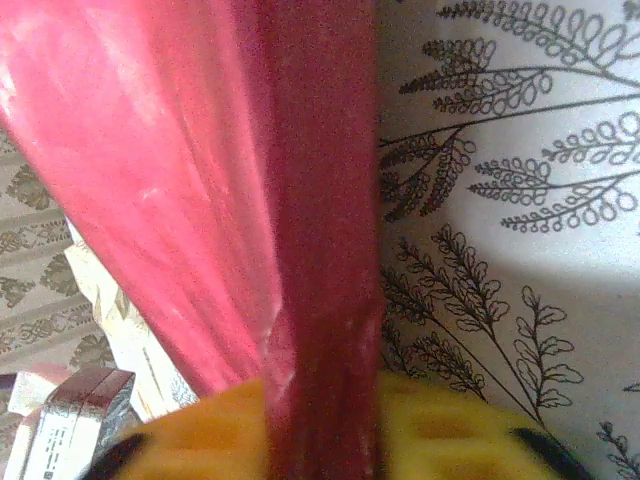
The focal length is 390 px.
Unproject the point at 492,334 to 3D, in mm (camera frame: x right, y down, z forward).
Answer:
(31, 18, 72)

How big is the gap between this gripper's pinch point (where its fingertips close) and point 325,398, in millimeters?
19

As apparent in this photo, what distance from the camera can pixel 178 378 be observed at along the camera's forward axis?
0.952ft

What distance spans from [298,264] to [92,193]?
84mm

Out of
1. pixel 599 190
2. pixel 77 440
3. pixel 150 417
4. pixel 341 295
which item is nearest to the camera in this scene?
pixel 599 190

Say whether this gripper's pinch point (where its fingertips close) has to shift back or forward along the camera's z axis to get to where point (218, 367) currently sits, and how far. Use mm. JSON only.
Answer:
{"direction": "forward", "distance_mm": 31}

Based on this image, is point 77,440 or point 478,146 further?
point 77,440

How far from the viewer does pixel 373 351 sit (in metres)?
0.079

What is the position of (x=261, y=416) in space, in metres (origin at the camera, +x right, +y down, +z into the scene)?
(-0.011, 0.032, 0.069)

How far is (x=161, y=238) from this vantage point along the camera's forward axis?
112 millimetres

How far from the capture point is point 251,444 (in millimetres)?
61

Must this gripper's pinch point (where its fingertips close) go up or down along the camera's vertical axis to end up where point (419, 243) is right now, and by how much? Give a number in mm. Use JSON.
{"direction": "up", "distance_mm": 35}

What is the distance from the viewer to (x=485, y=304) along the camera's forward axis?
0.071m

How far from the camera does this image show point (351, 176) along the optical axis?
0.068m

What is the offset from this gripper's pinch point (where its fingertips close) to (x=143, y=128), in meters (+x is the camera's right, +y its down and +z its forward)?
(-0.045, -0.063, 0.001)

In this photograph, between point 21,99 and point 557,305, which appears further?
point 21,99

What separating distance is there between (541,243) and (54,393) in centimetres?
18.1

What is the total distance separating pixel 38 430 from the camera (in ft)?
0.497

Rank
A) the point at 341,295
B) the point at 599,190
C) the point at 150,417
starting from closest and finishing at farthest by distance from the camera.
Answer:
the point at 599,190 → the point at 341,295 → the point at 150,417

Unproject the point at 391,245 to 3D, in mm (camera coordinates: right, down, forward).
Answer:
(15, 1, 84)

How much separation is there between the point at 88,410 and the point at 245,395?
11.6 cm

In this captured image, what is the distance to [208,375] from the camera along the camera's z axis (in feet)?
0.426

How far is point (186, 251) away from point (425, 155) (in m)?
0.070

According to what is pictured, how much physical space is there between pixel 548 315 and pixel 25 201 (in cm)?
71.0

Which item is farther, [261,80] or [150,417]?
[150,417]

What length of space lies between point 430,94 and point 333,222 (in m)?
0.028

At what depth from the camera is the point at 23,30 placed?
0.318 feet
